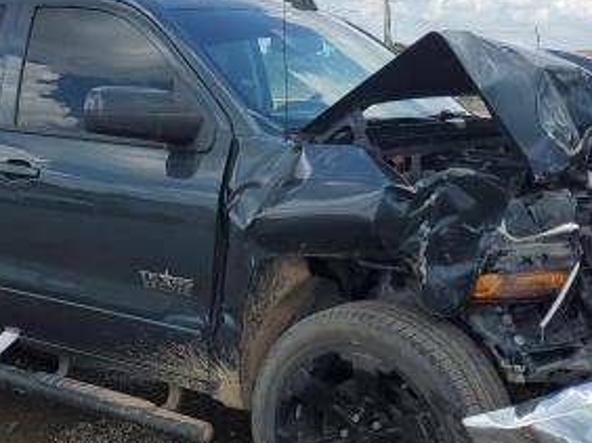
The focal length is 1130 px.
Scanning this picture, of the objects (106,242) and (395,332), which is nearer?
(395,332)

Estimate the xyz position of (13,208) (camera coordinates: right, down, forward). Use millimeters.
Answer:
(-1102, -50, 4333)

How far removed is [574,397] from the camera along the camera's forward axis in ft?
10.1

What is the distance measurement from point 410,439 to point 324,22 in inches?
88.4

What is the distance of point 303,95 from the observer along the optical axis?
4189mm

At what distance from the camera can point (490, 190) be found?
3212 mm

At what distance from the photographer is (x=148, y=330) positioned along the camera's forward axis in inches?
159

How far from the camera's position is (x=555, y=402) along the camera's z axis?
307 cm

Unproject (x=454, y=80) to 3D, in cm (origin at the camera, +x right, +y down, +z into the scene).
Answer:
(49, -43, 353)

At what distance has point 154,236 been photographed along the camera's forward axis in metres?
3.95

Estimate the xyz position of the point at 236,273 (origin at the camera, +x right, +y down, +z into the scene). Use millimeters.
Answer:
(-203, 177, 3794)

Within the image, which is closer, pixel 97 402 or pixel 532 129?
pixel 532 129

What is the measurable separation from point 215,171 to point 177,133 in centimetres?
18

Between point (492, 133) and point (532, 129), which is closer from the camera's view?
point (532, 129)

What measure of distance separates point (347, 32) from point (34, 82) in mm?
1440

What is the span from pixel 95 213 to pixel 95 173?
147 millimetres

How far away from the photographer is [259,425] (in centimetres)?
366

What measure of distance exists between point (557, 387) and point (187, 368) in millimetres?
1319

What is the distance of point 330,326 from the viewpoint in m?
3.48

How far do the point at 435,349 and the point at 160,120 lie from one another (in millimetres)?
1204

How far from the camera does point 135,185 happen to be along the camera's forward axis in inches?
157
